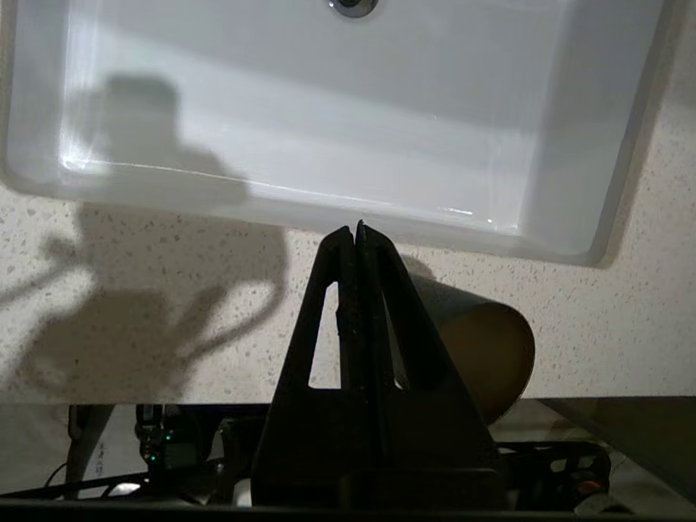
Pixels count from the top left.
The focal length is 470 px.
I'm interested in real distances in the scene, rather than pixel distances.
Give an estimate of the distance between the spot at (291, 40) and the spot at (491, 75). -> around 21.5 centimetres
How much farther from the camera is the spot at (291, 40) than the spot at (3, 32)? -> around 18.8 centimetres
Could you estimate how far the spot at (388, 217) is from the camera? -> around 49.0 centimetres
